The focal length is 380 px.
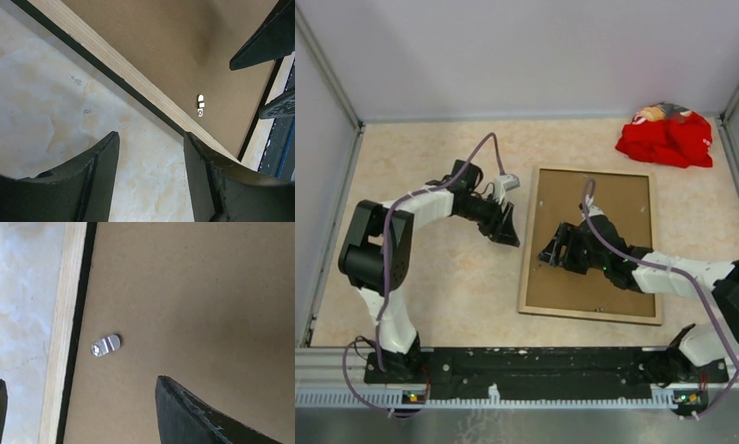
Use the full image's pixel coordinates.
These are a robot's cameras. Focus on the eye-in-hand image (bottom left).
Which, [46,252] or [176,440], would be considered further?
[46,252]

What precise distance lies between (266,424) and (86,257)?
111 mm

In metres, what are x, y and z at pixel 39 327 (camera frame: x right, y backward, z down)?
(-0.071, -0.239, -0.004)

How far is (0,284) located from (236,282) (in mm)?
174

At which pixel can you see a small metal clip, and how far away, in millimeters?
(106,344), 189 millimeters

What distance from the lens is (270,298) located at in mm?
145

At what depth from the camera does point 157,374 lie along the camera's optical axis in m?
0.18

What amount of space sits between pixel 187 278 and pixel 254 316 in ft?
0.10

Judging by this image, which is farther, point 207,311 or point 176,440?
point 207,311

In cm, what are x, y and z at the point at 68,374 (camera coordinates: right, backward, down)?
(-4.5, -20.9, 2.4)

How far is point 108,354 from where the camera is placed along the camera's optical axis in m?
0.19

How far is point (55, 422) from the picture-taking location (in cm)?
21.9

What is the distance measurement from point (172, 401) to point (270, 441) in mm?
40

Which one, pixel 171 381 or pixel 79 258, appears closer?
pixel 171 381

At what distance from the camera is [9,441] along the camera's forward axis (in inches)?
11.26

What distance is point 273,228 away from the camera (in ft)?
0.46

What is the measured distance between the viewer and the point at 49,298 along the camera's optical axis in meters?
0.23

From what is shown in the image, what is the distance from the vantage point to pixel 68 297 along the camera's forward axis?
19.3 cm
